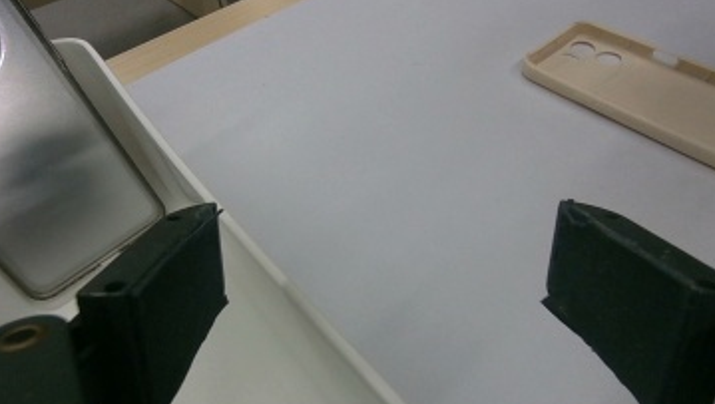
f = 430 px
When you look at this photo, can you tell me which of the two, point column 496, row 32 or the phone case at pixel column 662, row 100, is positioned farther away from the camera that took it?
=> point column 496, row 32
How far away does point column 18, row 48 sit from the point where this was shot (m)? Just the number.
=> 0.201
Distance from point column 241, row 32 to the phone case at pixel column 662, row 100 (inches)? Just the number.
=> 13.4
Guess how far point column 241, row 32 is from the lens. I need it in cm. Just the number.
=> 39.5
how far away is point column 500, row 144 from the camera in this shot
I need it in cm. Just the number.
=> 27.7
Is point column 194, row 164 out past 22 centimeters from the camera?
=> Yes.
